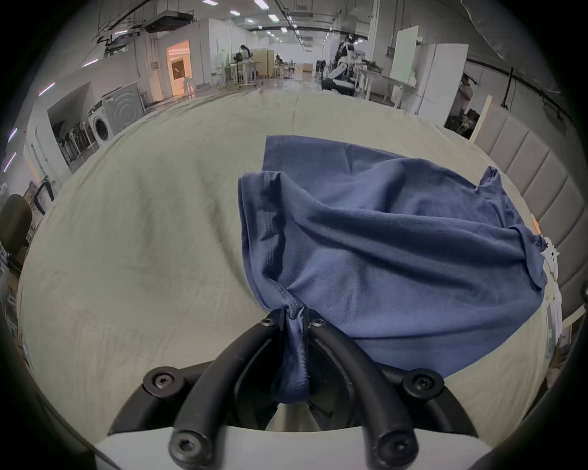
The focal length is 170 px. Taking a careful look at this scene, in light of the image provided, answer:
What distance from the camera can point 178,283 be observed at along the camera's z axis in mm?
100

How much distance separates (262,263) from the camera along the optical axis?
11.5 cm

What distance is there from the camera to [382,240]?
0.117 metres

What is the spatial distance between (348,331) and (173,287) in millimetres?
118

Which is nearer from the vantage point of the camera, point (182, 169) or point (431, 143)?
point (182, 169)

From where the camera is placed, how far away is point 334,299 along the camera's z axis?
0.104 metres

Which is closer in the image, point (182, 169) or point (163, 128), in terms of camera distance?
point (182, 169)

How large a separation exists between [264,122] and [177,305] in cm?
30.0

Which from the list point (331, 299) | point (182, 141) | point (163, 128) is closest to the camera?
point (331, 299)

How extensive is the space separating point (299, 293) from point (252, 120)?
1.018ft

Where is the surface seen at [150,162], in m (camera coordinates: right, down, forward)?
(-0.215, -0.109, 0.187)

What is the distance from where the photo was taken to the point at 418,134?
0.337 meters

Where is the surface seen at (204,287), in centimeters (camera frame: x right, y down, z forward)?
(-5.9, 3.4, 10.2)

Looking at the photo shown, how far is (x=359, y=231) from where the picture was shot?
12.0 cm

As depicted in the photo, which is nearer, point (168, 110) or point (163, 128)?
point (163, 128)

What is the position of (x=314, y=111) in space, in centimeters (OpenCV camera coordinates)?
(4.6, -27.9, 32.6)

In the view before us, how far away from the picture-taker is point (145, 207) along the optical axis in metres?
0.135

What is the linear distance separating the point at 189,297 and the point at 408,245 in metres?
0.159

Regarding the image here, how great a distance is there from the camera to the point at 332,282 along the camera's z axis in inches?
4.27

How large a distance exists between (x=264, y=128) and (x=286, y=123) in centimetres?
4.7

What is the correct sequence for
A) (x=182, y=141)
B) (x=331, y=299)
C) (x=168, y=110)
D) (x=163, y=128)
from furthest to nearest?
(x=168, y=110) > (x=163, y=128) > (x=182, y=141) > (x=331, y=299)

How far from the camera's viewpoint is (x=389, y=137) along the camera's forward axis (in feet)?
0.894

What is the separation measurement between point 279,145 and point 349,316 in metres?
0.172
